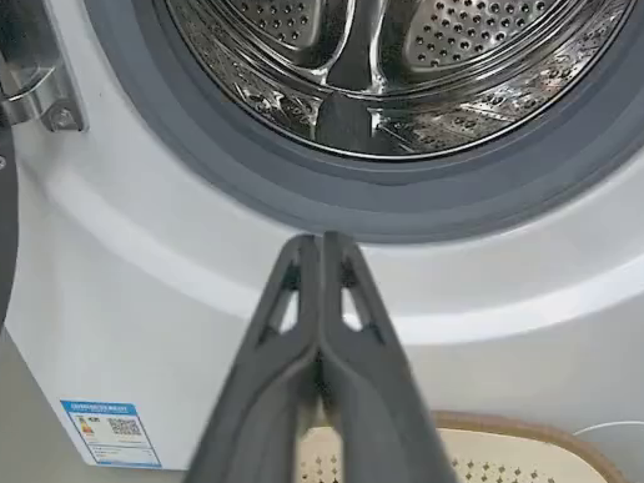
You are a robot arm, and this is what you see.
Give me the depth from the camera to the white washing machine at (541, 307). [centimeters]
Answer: 44.1 cm
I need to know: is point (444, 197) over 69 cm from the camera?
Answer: No
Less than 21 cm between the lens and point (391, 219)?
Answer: No
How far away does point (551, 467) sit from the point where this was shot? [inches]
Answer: 19.5 in
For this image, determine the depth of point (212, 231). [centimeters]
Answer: 45.0 cm
